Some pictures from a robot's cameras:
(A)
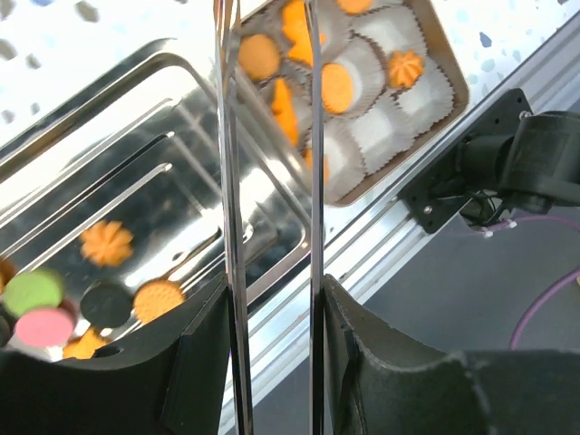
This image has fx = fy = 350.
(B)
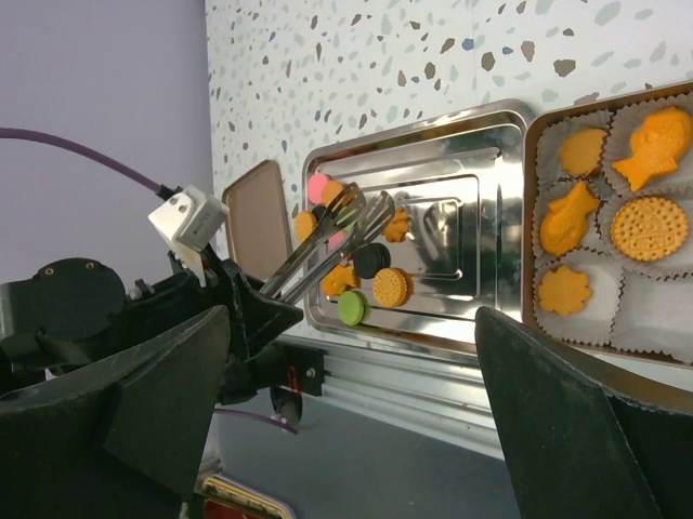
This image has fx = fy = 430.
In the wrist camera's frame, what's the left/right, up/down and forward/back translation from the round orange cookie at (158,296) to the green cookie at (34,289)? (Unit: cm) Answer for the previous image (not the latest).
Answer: Left 9.8 centimetres, up 1.3 centimetres, back 3.2 centimetres
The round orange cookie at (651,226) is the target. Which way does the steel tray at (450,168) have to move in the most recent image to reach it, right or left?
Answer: Right
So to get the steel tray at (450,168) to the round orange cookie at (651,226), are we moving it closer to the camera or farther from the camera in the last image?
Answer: Closer
